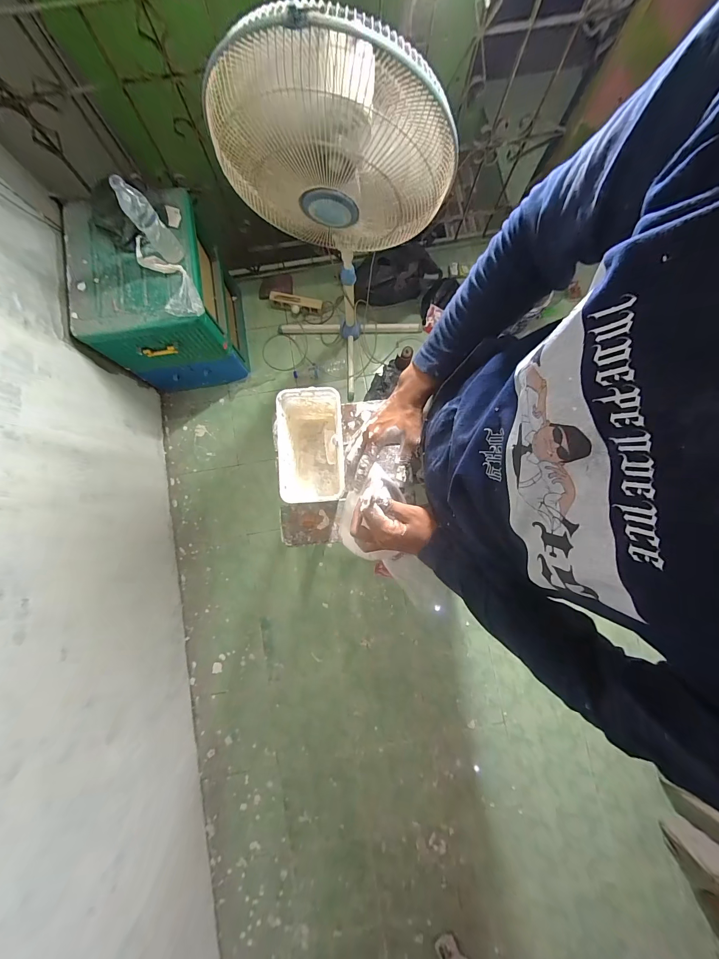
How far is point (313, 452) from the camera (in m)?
0.575
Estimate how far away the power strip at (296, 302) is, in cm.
144.0
